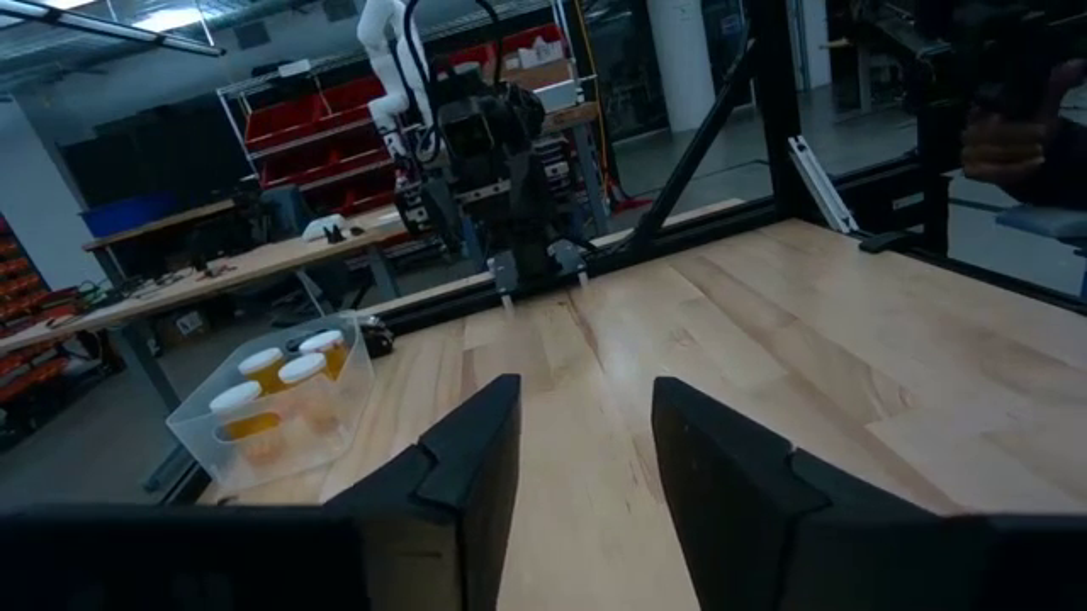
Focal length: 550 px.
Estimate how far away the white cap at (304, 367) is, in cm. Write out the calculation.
Physical span ~ 4.2 cm
Edge pixels: (281, 379), (323, 358)
Span in the image = sqrt((323 - 281)**2 + (379 - 358)**2) = 47 px
Depth = focal length * physical span / span in the image = 550 * 4.2 / 47 = 49.1 cm
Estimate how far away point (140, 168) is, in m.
4.344
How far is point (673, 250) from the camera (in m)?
0.780
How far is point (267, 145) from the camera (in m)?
3.764
